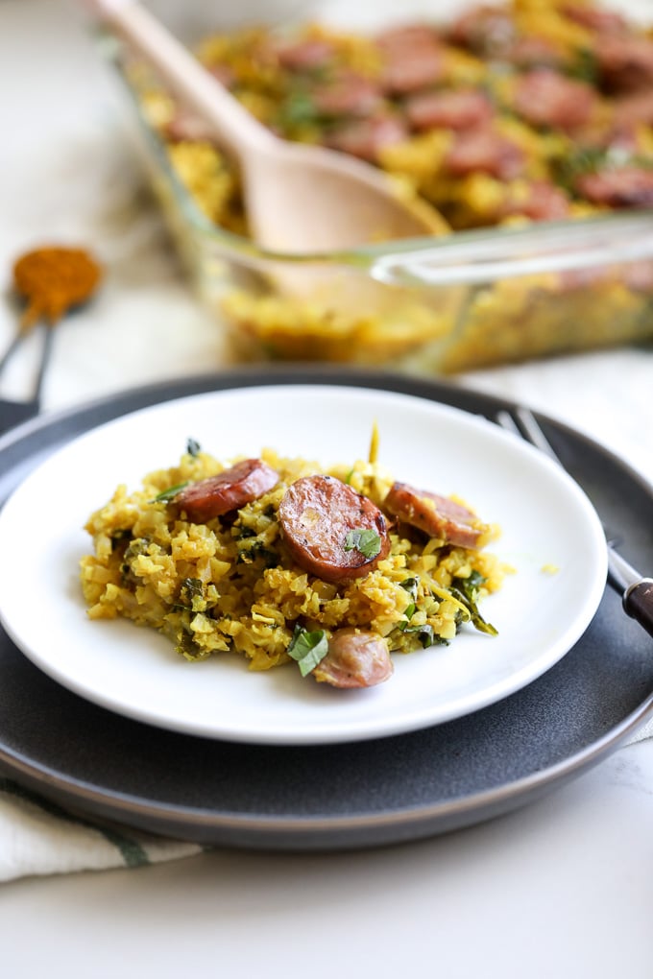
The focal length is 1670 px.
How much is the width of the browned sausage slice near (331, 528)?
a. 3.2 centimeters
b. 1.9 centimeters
a
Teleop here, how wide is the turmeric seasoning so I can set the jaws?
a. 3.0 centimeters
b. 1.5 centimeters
a
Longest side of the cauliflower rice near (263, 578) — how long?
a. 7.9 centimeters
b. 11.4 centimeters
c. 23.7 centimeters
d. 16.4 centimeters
b
